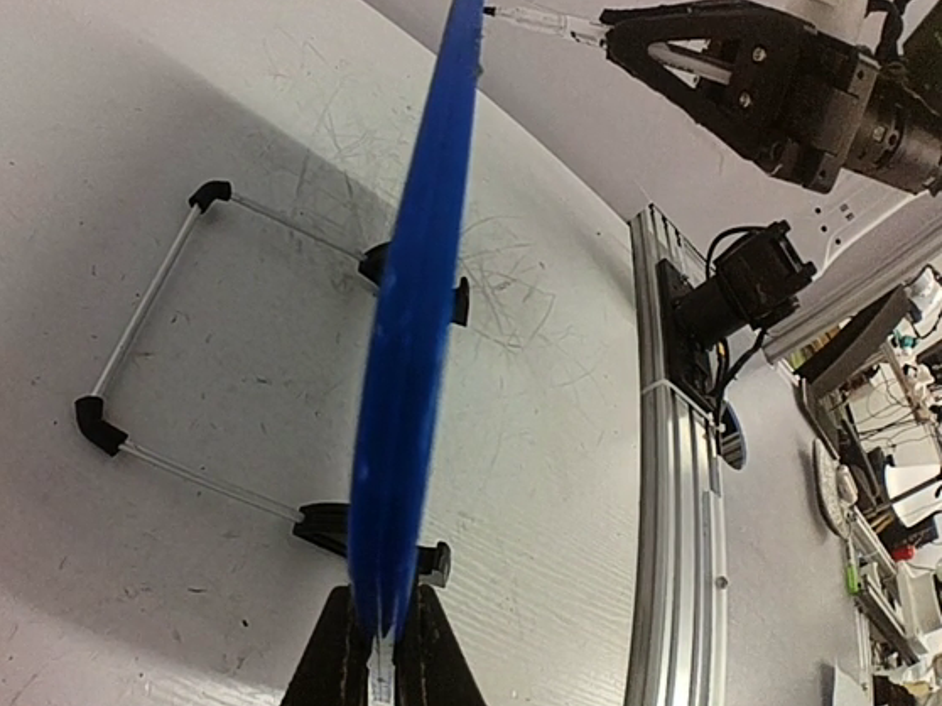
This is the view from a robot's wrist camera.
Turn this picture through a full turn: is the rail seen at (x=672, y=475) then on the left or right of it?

right

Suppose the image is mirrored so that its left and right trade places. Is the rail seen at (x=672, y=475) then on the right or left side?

left

